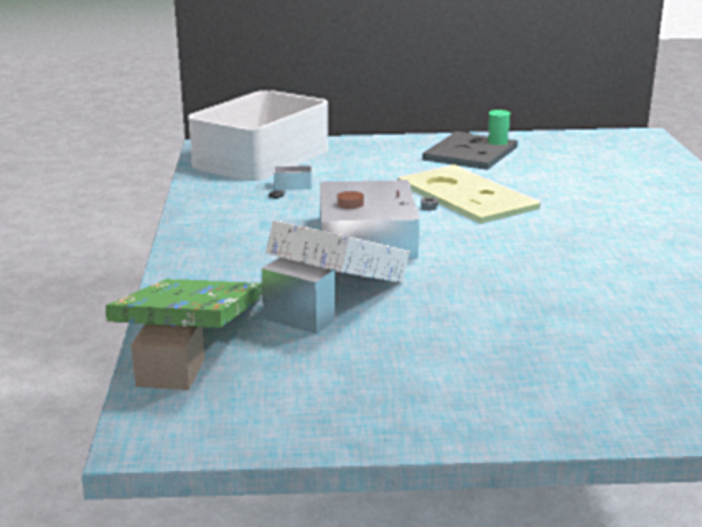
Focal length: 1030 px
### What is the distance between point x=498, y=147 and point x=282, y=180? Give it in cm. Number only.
41.1

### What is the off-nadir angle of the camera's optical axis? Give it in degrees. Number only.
67

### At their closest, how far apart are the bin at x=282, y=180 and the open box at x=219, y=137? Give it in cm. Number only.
2.7

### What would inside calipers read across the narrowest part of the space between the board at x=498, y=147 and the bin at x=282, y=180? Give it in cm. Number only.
22.0

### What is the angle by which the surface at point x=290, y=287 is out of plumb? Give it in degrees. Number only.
0

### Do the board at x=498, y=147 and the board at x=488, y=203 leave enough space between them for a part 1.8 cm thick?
yep

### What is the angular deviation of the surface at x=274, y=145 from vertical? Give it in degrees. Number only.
0

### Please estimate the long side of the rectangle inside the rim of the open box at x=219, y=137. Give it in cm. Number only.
21.2

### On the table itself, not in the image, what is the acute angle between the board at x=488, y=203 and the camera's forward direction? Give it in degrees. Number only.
32

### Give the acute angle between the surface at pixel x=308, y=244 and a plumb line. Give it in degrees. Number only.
26

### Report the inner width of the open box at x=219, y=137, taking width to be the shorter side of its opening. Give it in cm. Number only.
14.6

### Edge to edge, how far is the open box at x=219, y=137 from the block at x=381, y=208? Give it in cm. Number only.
20.5

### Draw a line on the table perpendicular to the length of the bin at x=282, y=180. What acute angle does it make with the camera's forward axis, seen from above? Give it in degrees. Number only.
2

